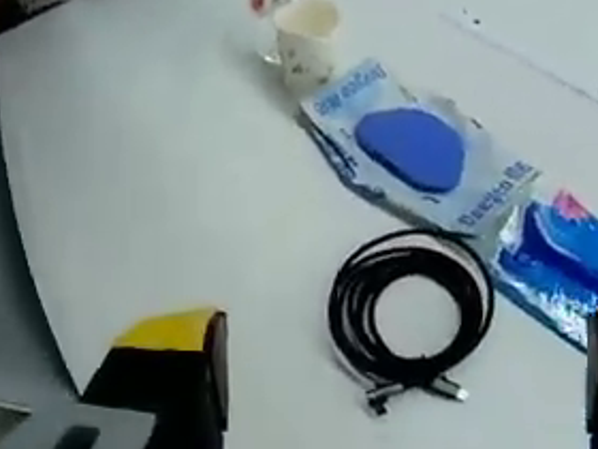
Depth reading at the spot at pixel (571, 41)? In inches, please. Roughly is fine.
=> 19 inches.
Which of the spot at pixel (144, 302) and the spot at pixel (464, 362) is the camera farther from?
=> The spot at pixel (144, 302).
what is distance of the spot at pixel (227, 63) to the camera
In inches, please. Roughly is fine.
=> 20 inches.
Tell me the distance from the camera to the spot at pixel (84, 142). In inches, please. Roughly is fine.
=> 17 inches.
